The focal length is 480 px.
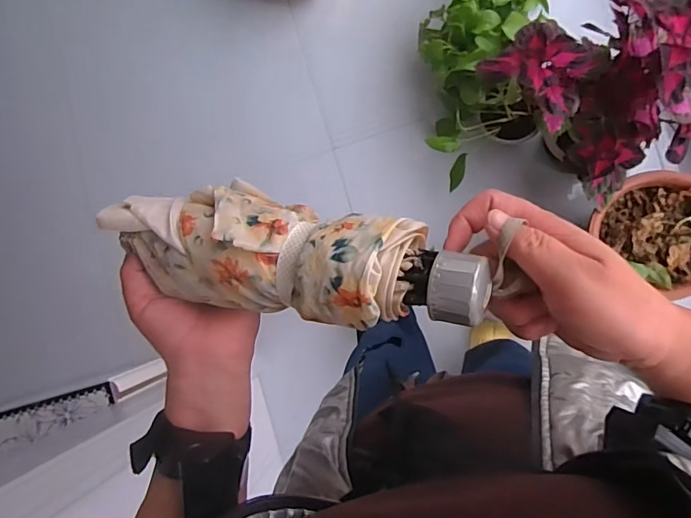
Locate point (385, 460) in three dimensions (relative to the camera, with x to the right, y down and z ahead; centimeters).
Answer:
(2.7, 13.4, 32.1)

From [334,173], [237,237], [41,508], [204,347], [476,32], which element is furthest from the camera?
[334,173]

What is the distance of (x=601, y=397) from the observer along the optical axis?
359 mm

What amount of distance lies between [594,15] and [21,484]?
151.0 centimetres

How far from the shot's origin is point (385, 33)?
1.51m

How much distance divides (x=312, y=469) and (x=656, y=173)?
3.441 feet

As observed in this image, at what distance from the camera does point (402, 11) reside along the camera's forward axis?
5.132 ft

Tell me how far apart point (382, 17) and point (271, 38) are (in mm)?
384

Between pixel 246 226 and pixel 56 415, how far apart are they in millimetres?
1119

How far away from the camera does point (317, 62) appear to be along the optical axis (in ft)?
4.56

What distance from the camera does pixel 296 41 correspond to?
137.3 centimetres

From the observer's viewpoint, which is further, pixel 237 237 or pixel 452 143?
pixel 452 143

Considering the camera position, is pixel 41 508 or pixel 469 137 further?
pixel 469 137

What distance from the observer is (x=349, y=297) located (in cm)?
25.4

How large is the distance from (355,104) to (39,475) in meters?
1.16

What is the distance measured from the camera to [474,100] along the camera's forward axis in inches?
45.67

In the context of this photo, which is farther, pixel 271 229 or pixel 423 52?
pixel 423 52

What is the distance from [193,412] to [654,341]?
27.1 cm

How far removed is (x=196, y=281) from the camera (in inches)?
12.11

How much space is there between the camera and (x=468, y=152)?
3.811 feet

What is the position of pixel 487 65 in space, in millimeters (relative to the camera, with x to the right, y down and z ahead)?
(286, -389, 966)

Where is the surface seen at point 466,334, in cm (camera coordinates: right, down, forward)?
(33.1, 20.8, 131.9)

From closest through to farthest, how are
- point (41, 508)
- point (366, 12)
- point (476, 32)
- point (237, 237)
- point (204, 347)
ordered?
point (237, 237) → point (204, 347) → point (41, 508) → point (476, 32) → point (366, 12)
